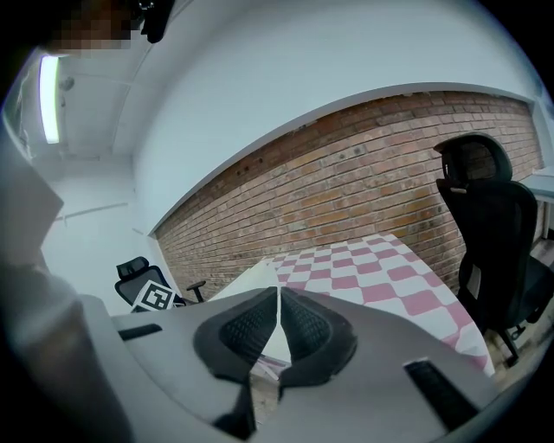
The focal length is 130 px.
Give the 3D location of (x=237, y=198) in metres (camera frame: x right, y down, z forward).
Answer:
(-0.295, -0.170, 0.915)

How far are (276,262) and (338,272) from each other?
0.386 metres

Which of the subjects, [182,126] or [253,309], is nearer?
[253,309]

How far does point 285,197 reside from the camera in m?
0.771

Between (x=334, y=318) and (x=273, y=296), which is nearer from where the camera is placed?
(x=334, y=318)

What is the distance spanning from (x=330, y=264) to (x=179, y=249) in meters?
1.861

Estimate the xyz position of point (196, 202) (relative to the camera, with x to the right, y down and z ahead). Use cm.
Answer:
(-77.7, -19.1, 112.5)

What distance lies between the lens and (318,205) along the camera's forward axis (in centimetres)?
70.3

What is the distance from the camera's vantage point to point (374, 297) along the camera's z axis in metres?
0.266

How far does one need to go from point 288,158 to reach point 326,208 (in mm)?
359

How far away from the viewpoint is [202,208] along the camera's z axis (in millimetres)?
1102

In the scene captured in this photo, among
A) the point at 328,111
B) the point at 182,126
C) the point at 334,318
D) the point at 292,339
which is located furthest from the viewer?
the point at 182,126

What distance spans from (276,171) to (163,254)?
2.581m

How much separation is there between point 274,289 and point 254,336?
4.0cm

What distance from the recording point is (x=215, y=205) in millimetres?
1024

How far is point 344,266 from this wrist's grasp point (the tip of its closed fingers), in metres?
0.460

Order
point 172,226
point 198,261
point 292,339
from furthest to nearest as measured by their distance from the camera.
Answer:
1. point 172,226
2. point 198,261
3. point 292,339

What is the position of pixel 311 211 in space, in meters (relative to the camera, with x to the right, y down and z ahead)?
(0.186, -0.059, 0.726)

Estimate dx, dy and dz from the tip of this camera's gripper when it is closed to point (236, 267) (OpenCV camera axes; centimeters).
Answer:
(-35.7, 34.8, 97.4)

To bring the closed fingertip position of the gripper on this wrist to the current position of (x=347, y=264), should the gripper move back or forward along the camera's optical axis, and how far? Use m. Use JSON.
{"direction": "forward", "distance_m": 0.363}

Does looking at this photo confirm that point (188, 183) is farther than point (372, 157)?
Yes

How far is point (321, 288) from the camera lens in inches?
15.41

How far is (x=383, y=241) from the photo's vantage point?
50.2cm

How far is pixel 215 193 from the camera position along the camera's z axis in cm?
99.8

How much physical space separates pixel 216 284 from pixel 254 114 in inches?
61.05

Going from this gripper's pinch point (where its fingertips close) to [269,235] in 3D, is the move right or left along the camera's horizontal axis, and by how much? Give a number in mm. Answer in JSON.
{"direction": "left", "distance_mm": 51}

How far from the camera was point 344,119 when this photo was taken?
53.9 cm
